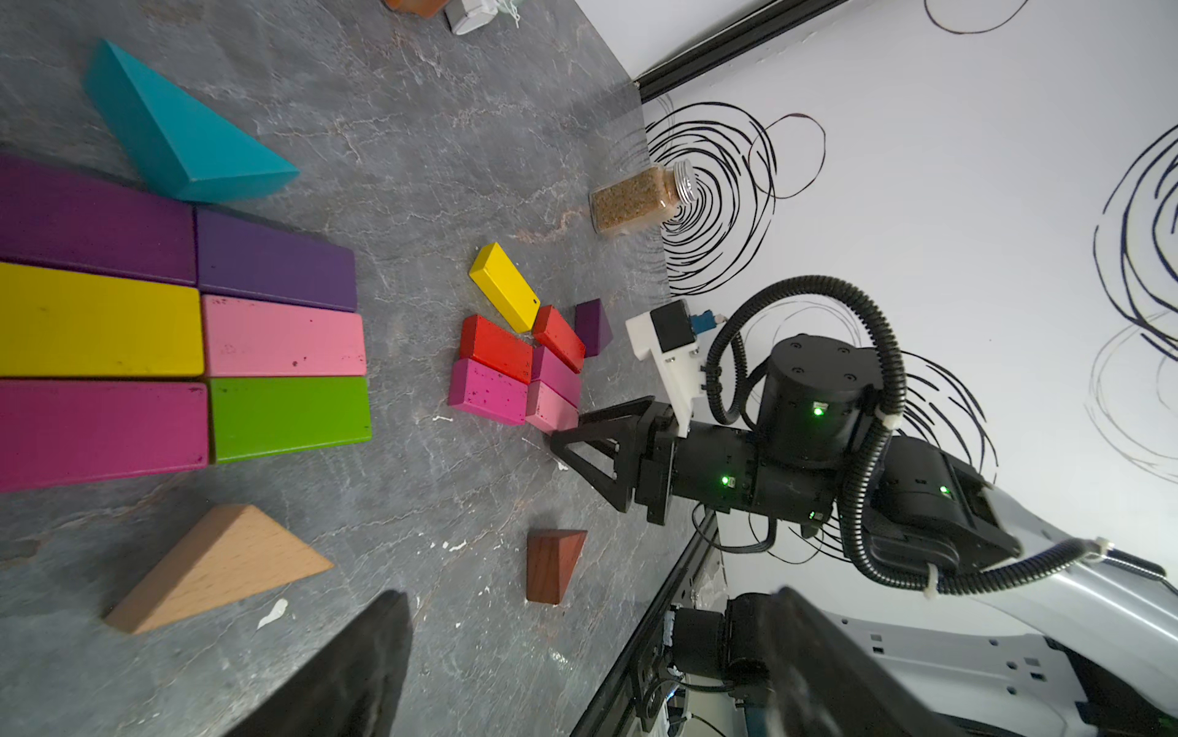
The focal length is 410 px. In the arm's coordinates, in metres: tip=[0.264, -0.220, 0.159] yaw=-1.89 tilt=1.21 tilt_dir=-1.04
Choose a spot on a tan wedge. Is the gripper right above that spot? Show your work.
Tan wedge: at (216, 566)
Going straight down, the gripper lands at: (301, 572)
Gap right in the picture: about -0.027 m
Gap up in the picture: about 0.005 m
Picture right, in the arm's axes = (cos(yaw), sin(yaw)) = (cos(-1.89), sin(-1.89)) = (-0.314, -0.949)
Picture up, in the arm's axes = (-sin(yaw), cos(yaw)) = (0.949, -0.314)
Move = gap right * picture right + gap up * picture up = -0.027 * (-0.314, -0.949) + 0.005 * (0.949, -0.314) = (0.013, 0.024) m
Target = tip + move = (0.264, -0.220) + (0.013, 0.024) = (0.277, -0.196) m
Distance to move = sqrt(0.013^2 + 0.024^2) = 0.027 m
Lined up (within 0.02 m)? 0.027 >= 0.02, so no
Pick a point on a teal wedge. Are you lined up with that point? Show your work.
Teal wedge: at (179, 139)
Going straight down, the gripper lands at: (301, 572)
Gap right in the picture: about -0.065 m
Gap up in the picture: about 0.132 m
Picture right, in the arm's axes = (cos(yaw), sin(yaw)) = (cos(-1.89), sin(-1.89)) = (-0.314, -0.949)
Picture up, in the arm's axes = (-sin(yaw), cos(yaw)) = (0.949, -0.314)
Move = gap right * picture right + gap up * picture up = -0.065 * (-0.314, -0.949) + 0.132 * (0.949, -0.314) = (0.146, 0.020) m
Target = tip + move = (0.264, -0.220) + (0.146, 0.020) = (0.410, -0.200) m
Distance to move = sqrt(0.146^2 + 0.020^2) = 0.147 m
Lined up (within 0.02 m)? 0.147 >= 0.02, so no
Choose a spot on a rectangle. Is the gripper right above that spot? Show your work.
Rectangle: at (191, 333)
Going straight down, the gripper lands at: (301, 572)
Gap right in the picture: about -0.044 m
Gap up in the picture: about 0.077 m
Picture right, in the arm's axes = (cos(yaw), sin(yaw)) = (cos(-1.89), sin(-1.89)) = (-0.314, -0.949)
Picture up, in the arm's axes = (-sin(yaw), cos(yaw)) = (0.949, -0.314)
Move = gap right * picture right + gap up * picture up = -0.044 * (-0.314, -0.949) + 0.077 * (0.949, -0.314) = (0.087, 0.018) m
Target = tip + move = (0.264, -0.220) + (0.087, 0.018) = (0.351, -0.202) m
Distance to move = sqrt(0.087^2 + 0.018^2) = 0.089 m
Lined up (within 0.02 m)? 0.089 >= 0.02, so no
